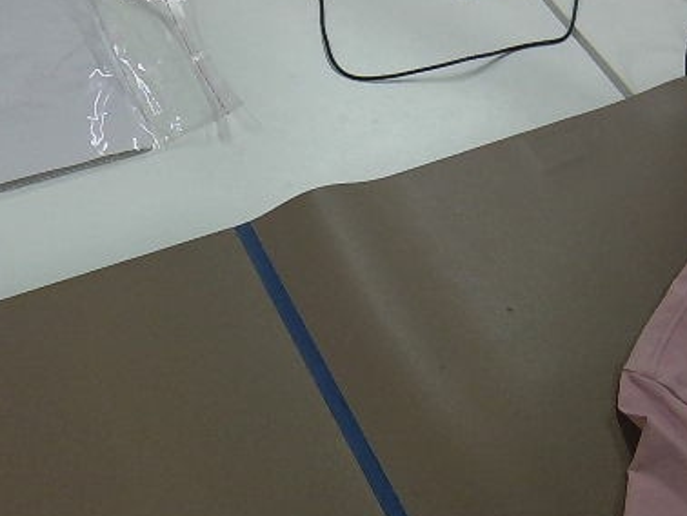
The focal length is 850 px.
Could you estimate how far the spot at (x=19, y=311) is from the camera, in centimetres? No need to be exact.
About 46 cm.
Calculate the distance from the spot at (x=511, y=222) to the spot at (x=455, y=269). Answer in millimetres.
About 54 mm.
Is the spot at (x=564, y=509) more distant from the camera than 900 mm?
No.
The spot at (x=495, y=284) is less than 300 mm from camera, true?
No.
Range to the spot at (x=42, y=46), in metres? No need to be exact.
About 0.72 m.
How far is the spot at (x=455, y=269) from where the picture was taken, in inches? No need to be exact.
About 20 in.
